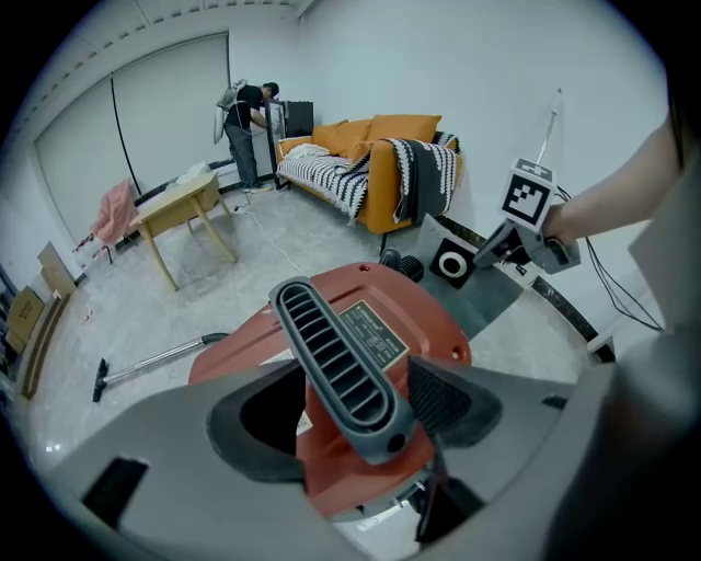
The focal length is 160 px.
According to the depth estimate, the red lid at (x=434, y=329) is 5.0 inches from the camera.
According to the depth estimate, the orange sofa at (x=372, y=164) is 22.0 inches from the camera.
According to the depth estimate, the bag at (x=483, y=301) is 11.8 inches from the camera.
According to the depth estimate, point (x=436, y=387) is 2.4 inches from the camera.
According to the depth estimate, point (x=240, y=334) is 5.1 inches from the camera.
